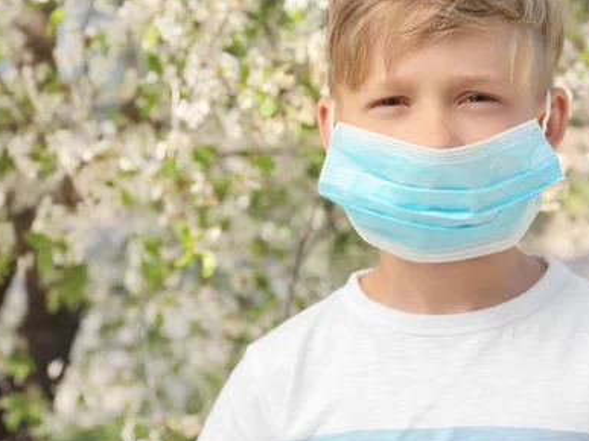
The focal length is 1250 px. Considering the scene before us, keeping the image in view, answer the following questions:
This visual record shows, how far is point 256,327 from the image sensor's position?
3497mm

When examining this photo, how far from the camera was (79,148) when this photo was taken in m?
2.98

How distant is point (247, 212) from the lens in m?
3.57

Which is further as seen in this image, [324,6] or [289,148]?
[289,148]

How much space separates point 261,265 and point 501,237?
2.03 m

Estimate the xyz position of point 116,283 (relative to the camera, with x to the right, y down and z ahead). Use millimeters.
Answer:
(-569, 202, 4011)

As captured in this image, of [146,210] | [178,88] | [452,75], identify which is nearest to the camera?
[452,75]

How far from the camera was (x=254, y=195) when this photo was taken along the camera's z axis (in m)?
3.48

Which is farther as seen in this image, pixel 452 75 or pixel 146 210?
pixel 146 210

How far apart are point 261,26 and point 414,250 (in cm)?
165

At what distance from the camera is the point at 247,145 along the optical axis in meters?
3.21

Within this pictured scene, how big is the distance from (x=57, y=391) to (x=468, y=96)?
2.77 m

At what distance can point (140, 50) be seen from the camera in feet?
11.6

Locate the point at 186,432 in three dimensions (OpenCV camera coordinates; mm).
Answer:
(-238, 468, 2776)

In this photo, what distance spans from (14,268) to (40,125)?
61 cm

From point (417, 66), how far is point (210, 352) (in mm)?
2319

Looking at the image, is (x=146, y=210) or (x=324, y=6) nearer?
(x=324, y=6)

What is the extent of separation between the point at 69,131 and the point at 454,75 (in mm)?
1717

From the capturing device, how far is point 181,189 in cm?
268

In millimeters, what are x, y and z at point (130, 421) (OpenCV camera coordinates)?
(-387, 474, 2961)

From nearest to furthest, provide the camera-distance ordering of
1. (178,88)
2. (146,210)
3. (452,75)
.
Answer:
(452,75) → (178,88) → (146,210)

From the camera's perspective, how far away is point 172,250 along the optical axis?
306 cm

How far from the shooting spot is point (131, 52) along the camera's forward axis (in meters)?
3.67
